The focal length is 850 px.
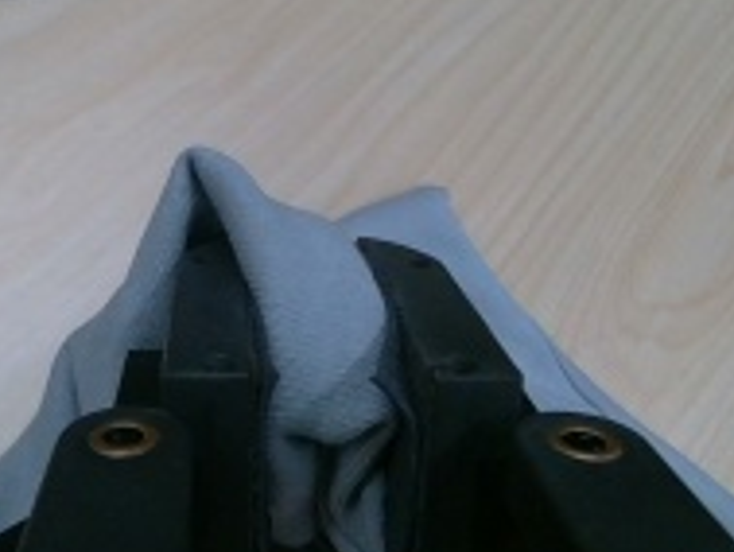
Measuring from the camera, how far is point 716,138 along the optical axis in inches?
13.57

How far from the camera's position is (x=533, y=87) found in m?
0.335

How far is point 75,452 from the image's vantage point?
0.067 metres

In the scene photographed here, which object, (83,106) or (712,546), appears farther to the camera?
(83,106)

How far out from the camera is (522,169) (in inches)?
12.34

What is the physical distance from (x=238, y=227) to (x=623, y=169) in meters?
0.254

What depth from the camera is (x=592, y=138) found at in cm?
32.9

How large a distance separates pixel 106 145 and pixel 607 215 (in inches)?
6.94

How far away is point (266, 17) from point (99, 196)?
104 millimetres

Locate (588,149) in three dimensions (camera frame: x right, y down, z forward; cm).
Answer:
(8.0, -4.7, 32.6)

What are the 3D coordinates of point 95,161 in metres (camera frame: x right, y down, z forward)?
(-0.091, -0.038, 0.271)

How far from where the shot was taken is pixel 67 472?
0.211 feet

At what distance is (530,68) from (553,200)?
62mm

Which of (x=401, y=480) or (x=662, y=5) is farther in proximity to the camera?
(x=662, y=5)

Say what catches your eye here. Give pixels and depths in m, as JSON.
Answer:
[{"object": "cloth", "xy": [304, 309], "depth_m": 0.091}]

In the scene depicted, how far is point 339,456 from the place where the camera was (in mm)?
91

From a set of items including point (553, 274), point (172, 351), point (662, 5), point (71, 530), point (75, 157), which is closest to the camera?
point (71, 530)

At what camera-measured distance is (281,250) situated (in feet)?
0.310
